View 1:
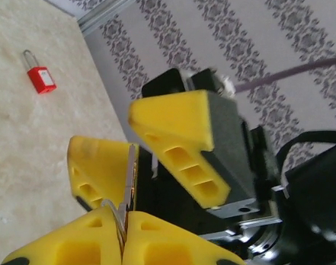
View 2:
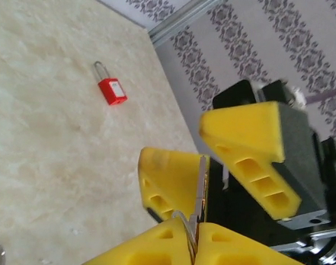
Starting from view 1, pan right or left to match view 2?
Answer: left
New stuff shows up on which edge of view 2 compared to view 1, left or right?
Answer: left
